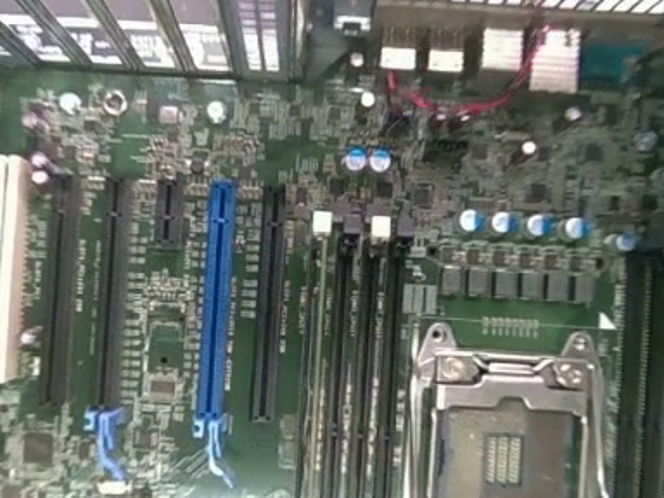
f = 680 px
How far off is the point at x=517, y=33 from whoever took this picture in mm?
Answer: 251
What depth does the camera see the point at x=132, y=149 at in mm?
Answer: 267
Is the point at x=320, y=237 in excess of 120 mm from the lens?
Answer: Yes.
